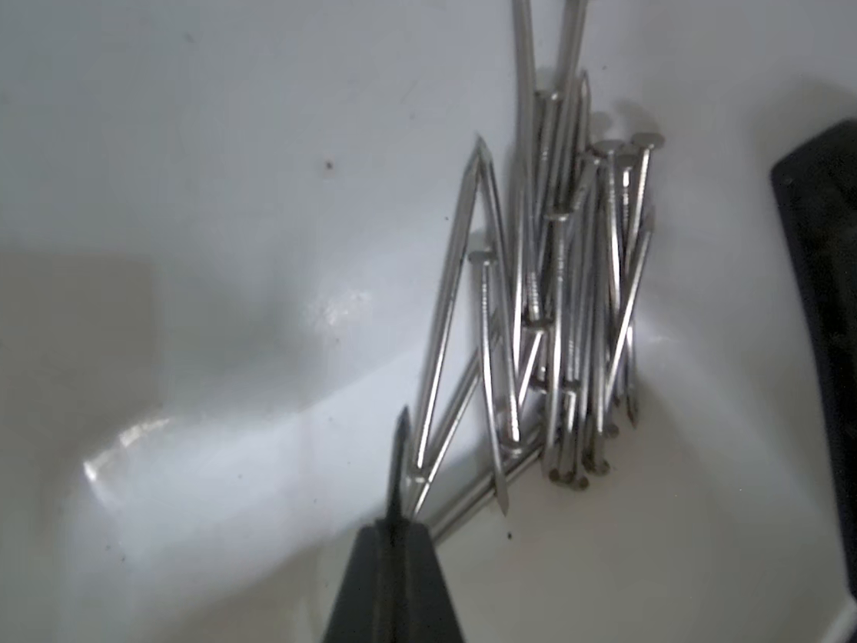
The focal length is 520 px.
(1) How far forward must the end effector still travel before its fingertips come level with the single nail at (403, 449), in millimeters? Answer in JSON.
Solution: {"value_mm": 40}
